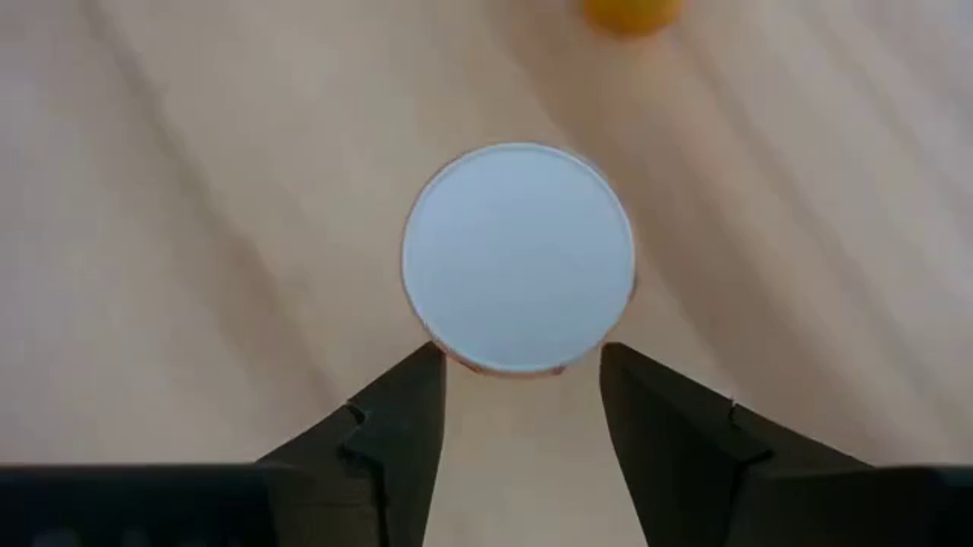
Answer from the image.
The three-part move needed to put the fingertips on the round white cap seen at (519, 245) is 0.3cm to the left, 2.8cm up and 0.4cm back.
